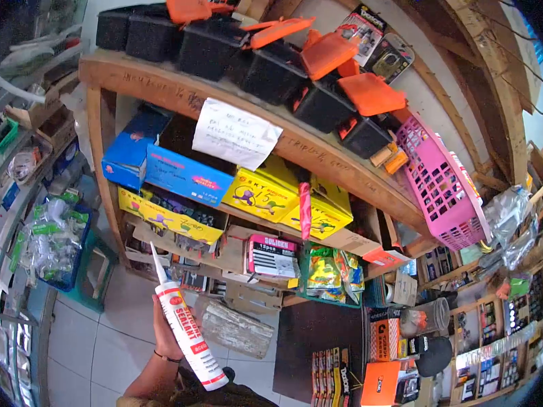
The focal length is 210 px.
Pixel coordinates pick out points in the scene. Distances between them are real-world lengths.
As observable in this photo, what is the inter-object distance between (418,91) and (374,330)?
0.96 metres

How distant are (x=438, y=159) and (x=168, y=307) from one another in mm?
648

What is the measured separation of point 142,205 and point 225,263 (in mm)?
344

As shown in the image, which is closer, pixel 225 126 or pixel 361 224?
pixel 225 126

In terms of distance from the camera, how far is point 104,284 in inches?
31.23

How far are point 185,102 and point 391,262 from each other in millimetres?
786

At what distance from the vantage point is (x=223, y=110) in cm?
24.5

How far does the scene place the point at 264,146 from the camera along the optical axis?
0.29 meters

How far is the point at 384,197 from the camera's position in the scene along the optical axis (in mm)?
356

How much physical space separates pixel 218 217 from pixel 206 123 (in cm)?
45.1

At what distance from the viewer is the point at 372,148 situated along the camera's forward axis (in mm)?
325

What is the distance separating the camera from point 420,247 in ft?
1.91

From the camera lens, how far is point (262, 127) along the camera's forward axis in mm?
264

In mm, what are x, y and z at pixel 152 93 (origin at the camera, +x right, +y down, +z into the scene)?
(-158, -149, 218)

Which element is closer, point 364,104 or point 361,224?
point 364,104

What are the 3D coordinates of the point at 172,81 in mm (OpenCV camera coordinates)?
(-124, -156, 210)

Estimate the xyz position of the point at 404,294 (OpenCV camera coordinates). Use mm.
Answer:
(584, 393, 712)

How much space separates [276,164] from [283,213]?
11.7cm

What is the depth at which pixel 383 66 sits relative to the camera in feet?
1.51

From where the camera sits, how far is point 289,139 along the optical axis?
281 millimetres
